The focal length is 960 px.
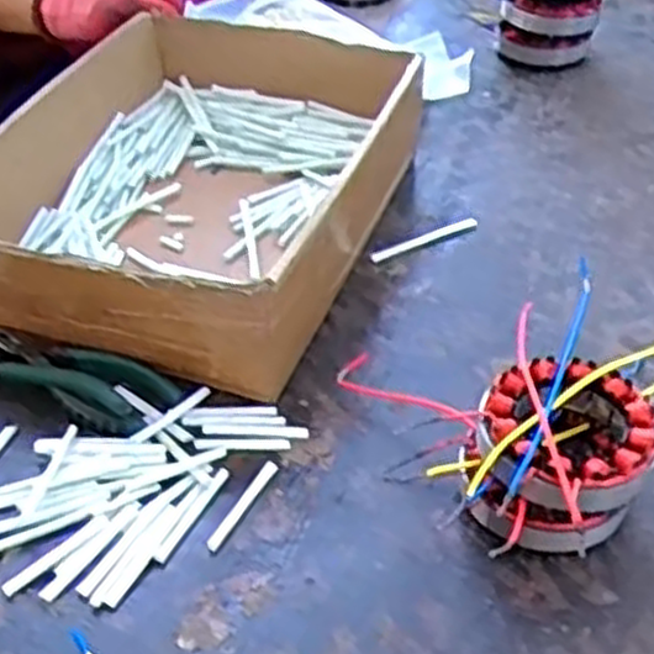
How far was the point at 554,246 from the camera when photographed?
688mm

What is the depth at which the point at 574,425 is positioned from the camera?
1.681 feet

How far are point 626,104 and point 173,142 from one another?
392 mm

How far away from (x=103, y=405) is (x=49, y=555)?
0.312ft

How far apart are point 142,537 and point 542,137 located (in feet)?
1.597

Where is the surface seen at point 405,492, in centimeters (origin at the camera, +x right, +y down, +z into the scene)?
(4.2, 9.0, 51.6)

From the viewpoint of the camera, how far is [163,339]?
56.0 centimetres

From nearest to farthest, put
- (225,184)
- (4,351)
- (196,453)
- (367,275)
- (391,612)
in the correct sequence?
(391,612)
(196,453)
(4,351)
(367,275)
(225,184)

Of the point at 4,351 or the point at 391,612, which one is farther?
the point at 4,351

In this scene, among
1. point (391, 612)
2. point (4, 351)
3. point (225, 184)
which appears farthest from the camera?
point (225, 184)

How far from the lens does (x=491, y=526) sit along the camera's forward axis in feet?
1.595

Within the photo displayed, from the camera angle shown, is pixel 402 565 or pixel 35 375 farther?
pixel 35 375

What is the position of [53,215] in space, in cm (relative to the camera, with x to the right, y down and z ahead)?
(-19.3, -7.9, 67.3)

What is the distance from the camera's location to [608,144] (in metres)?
0.790

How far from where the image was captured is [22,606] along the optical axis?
0.464 m

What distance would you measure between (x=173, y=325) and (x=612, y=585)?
0.898 feet

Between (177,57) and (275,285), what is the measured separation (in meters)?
0.359

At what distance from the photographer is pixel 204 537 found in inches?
19.50

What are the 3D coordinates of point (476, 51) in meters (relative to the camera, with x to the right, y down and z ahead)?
(0.137, -0.252, 0.890)

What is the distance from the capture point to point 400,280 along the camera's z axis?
0.654 m

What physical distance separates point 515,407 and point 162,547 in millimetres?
193

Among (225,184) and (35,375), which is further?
(225,184)

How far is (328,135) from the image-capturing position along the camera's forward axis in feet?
2.486
